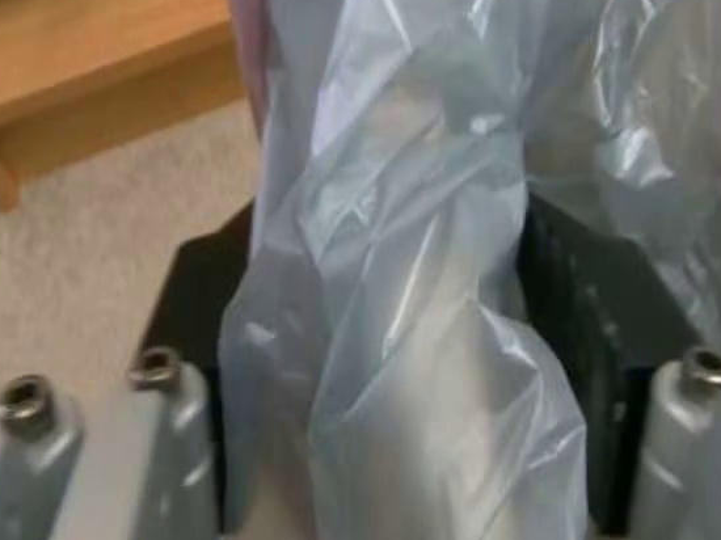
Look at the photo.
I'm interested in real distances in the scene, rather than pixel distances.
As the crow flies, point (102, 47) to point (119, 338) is 14.0 cm.
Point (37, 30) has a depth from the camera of 40.9 cm.
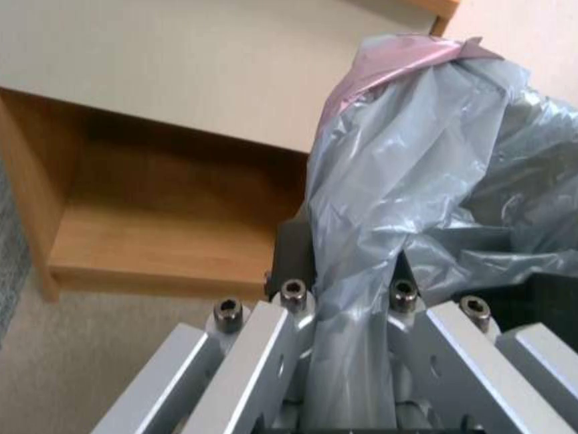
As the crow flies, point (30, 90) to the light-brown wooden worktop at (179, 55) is 13.2 cm.
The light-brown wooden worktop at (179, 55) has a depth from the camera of 28.5 cm.
